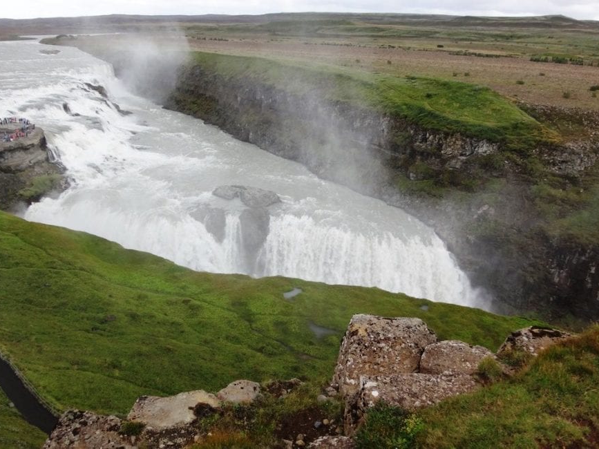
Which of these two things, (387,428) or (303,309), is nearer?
(387,428)

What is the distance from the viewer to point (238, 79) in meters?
74.7

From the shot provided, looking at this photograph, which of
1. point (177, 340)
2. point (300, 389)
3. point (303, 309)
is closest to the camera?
point (300, 389)

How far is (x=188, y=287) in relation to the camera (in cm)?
3209

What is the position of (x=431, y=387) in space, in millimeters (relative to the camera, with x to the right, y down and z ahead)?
(3699, 4563, 11864)

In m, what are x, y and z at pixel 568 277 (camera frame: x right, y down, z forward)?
(23.60, 4.64, 37.24)

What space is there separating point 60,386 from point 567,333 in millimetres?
21720

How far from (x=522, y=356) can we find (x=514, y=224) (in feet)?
107

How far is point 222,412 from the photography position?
13.4 meters

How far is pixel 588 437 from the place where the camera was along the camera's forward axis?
8.91 meters

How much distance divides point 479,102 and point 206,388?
46631mm

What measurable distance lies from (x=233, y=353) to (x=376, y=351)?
12.8 meters

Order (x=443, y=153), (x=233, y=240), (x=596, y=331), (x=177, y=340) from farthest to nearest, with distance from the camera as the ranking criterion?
(x=443, y=153) → (x=233, y=240) → (x=177, y=340) → (x=596, y=331)

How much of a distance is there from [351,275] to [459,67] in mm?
55364

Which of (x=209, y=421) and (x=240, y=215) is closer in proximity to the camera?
(x=209, y=421)

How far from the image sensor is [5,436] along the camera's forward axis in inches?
641

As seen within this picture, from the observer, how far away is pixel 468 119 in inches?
1935

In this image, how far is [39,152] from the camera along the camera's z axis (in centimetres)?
4482

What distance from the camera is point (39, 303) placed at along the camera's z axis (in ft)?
86.7

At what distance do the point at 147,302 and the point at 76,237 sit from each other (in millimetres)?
11335

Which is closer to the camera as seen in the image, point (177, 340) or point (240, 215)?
point (177, 340)

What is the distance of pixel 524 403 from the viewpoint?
10103mm

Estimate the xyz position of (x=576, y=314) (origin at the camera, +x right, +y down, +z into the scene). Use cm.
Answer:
(2387, 777, 3655)
